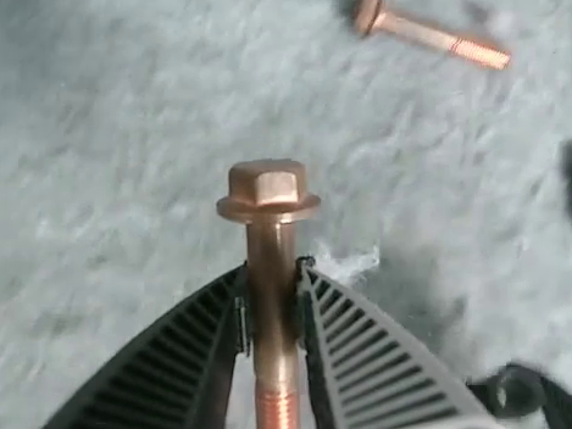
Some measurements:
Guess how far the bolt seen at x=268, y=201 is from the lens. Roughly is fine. It's 11 centimeters away.
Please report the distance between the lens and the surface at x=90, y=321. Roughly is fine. Approximately 24 centimeters.
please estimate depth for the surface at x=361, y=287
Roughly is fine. I'd estimate 25 centimeters.
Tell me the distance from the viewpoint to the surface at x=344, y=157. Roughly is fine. 24 centimeters, roughly.
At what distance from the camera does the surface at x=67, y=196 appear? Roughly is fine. 23 centimeters or so.
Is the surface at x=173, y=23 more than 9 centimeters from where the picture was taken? Yes
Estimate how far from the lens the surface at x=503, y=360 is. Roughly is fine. 26 centimeters, roughly.
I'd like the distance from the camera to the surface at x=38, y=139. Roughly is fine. It's roughly 23 centimeters from the lens.
